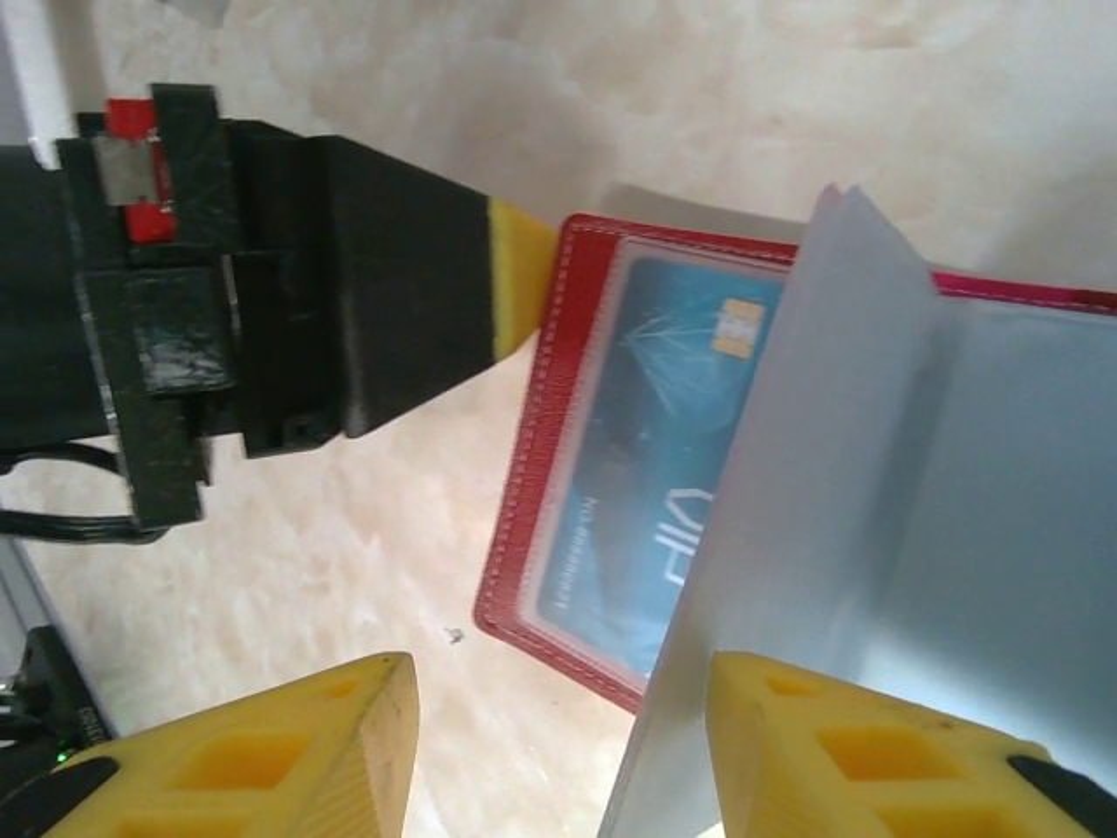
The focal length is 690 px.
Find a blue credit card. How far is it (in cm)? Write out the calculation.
Position in the image: (685, 344)
Endpoints: (579, 645), (705, 261)
Apparent size = √((705 - 579)² + (645 - 261)²) = 404 px
Actual size ≈ 8.9 cm
Distance = focal length · actual size / apparent size = 690 · 8.9 / 404 = 15.2 cm
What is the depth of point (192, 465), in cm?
11.0
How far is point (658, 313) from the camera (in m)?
0.147
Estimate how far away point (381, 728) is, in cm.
7.7
